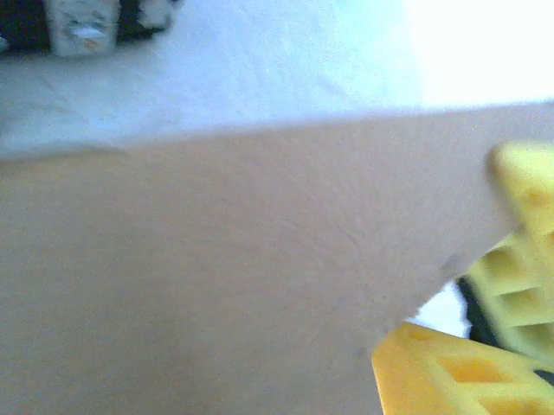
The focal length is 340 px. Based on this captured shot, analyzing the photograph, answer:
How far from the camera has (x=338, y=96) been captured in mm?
270

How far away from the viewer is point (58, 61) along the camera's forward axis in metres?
0.178

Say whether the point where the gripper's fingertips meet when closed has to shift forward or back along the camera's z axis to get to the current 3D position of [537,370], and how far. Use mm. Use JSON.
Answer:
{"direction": "back", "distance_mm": 29}

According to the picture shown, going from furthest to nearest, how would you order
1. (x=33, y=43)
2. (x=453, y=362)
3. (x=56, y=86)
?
(x=56, y=86) > (x=33, y=43) > (x=453, y=362)

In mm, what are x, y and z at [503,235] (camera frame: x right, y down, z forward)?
(65, 8, 94)

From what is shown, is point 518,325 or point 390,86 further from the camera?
point 390,86

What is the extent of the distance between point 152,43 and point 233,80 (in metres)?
0.054

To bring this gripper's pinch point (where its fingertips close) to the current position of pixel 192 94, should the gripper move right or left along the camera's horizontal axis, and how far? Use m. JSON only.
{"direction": "left", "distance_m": 0.050}

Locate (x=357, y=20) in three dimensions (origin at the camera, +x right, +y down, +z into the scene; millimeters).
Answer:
(76, -168, 301)

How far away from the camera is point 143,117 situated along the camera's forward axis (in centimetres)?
19.3

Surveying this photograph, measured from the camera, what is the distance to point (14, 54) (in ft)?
0.548

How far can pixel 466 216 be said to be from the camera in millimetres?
96

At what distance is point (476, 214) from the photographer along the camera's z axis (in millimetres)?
96

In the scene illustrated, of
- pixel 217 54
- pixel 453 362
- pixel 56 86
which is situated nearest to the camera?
pixel 453 362

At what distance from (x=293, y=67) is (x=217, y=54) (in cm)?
6.0

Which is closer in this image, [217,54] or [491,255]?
[491,255]

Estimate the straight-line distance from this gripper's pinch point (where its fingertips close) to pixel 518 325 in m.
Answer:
0.075

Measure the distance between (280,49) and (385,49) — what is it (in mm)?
118

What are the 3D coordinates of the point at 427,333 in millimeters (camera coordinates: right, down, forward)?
(36, 29, 79)

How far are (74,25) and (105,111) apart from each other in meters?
0.045

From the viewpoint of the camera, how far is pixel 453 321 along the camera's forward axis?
0.283 m

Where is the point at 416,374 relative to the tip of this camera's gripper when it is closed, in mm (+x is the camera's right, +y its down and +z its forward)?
(27, -3, -27)

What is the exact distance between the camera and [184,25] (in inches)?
8.57

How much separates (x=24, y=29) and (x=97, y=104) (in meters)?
0.045

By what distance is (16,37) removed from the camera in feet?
0.480

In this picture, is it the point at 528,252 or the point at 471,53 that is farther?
the point at 471,53

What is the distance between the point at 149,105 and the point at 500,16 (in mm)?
436
